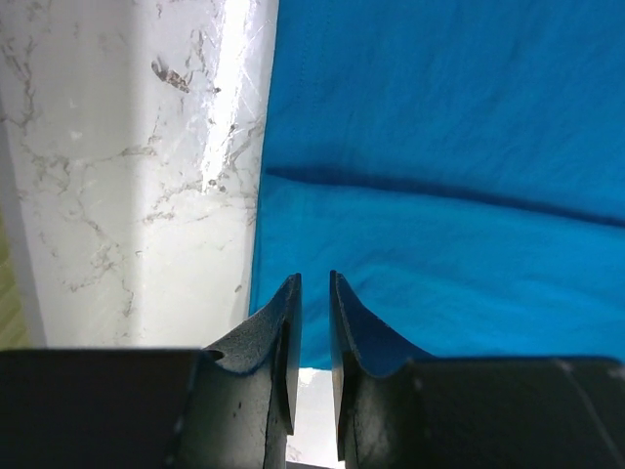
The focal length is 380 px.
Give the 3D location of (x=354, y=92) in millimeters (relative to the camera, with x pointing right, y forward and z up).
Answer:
(15, 155, 58)

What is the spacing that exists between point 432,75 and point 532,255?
0.108 m

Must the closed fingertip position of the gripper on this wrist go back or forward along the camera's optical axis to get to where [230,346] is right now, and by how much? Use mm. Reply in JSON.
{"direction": "back", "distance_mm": 69}

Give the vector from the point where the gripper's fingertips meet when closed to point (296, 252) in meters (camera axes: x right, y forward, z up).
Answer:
(-0.009, 0.048, 0.010)

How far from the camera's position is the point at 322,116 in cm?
16.0

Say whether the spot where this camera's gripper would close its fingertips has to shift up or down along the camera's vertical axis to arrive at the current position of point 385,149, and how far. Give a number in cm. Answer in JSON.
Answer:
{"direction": "up", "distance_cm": 5.7}

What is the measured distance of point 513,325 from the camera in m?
0.222

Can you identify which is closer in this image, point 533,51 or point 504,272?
point 533,51

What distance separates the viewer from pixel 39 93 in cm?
15.7

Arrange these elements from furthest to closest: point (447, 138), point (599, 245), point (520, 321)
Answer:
point (520, 321), point (599, 245), point (447, 138)

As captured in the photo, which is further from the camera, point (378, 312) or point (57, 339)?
point (57, 339)

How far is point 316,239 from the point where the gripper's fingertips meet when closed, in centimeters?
4.7

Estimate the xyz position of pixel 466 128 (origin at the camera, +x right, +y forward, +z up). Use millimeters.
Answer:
(63, 162, 46)

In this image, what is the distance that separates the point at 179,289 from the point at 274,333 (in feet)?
0.467

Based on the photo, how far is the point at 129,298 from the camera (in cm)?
21.8

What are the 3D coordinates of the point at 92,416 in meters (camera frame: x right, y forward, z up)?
(-0.018, 0.031, -0.015)

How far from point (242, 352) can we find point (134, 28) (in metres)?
0.133

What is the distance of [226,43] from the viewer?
0.479ft

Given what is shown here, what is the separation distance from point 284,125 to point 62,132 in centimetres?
9.8

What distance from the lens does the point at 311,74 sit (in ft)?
0.495

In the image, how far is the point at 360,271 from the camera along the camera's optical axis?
0.202m

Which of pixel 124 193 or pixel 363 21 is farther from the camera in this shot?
pixel 124 193

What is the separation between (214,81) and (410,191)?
0.320ft

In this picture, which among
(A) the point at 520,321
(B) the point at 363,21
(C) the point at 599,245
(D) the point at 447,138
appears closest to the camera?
(B) the point at 363,21

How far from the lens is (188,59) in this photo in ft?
0.489

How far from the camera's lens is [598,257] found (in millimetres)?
196

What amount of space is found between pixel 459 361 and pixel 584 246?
0.658 ft
